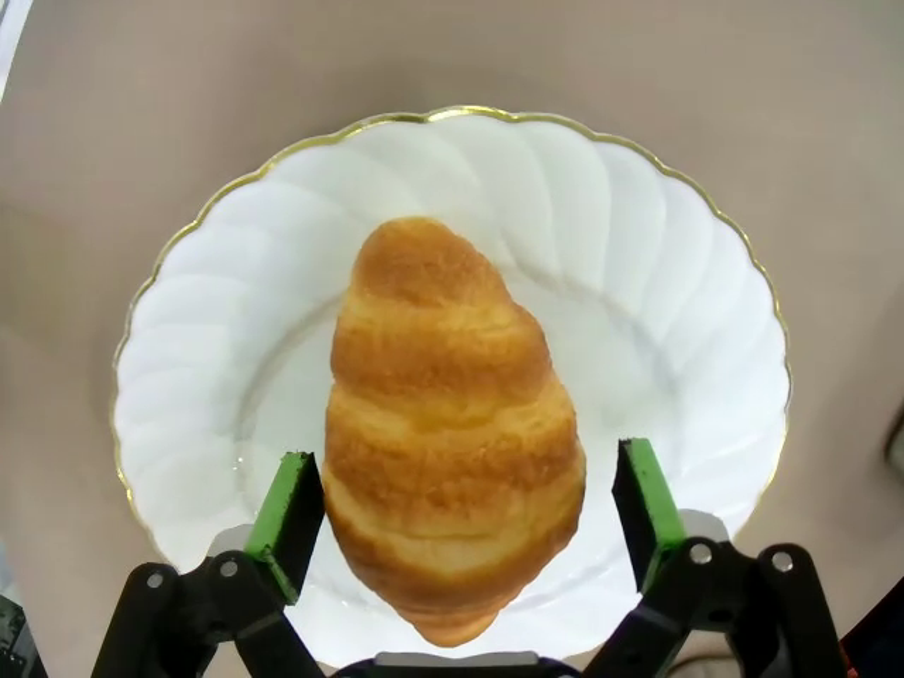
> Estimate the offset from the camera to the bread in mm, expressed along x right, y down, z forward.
(0, 25, 103)
